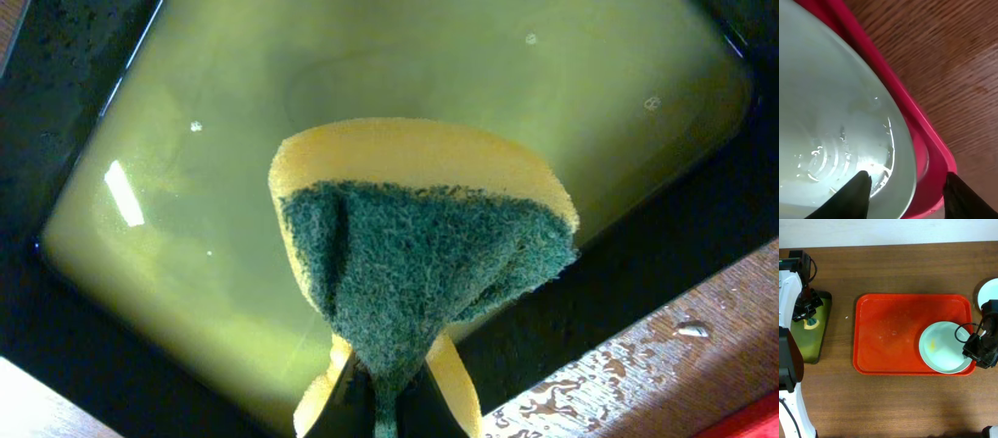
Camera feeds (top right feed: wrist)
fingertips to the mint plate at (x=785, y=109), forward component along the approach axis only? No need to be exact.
Approx. 3 centimeters

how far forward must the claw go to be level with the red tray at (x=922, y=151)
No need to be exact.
Approx. 3 centimeters

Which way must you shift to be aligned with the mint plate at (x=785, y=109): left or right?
Left

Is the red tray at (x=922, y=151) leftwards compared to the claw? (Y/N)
N

